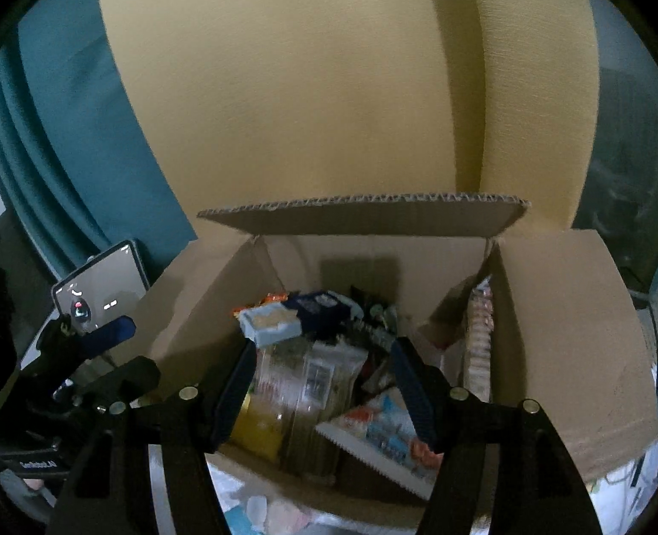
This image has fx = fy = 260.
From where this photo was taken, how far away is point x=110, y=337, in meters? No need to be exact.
Roughly 0.15 meters.
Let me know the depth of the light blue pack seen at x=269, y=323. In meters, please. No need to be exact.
It's about 0.24 meters away.
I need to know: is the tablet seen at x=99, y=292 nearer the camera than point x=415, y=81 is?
nope
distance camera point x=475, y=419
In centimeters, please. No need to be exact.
Roughly 6 centimeters.
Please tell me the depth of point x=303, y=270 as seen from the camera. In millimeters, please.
Looks like 328 millimeters.
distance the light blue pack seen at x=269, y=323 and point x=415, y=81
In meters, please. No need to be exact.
About 0.26 meters.
